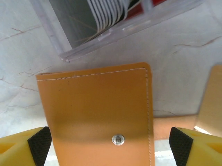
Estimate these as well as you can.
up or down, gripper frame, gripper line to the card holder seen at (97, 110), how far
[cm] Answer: up: 1.6 cm
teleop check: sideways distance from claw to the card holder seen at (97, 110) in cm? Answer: left: 0.8 cm
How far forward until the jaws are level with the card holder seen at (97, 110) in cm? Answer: 0.6 cm
